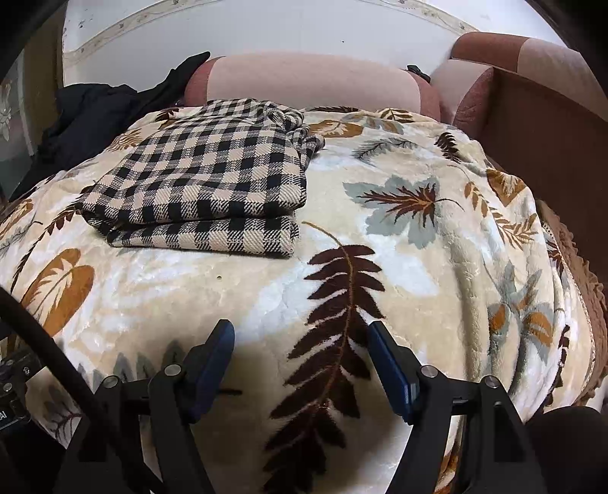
quick q: pixel (462, 192) under 200mm from the cam?
[a] Yes
[b] No
[b]
From the viewpoint of this shot, is pixel (237, 324) under 60mm away?
[a] No
[b] Yes
[a]
Range to pixel (216, 245)?
[a] 161mm
[b] 348mm
[c] 74mm
[a]
Quick check: how far is pixel (216, 245) from pixel (471, 174)?
[a] 472mm
[b] 699mm
[a]
Would you say pixel (173, 178) or pixel (265, 123) is farther from the camera?
[a] pixel (265, 123)
[b] pixel (173, 178)
[a]
Which of pixel (125, 240) and pixel (471, 174) is at the greater distance from the camera?
[a] pixel (471, 174)
[b] pixel (125, 240)
[a]
Please estimate how far pixel (462, 192) lies from pixel (173, 178).
[a] 344mm
[b] 597mm
[c] 1035mm
[d] 1794mm
[a]
Judging from the image, how far is pixel (237, 324) from pixel (265, 123)?
[a] 59mm
[b] 113mm
[c] 217mm
[c]
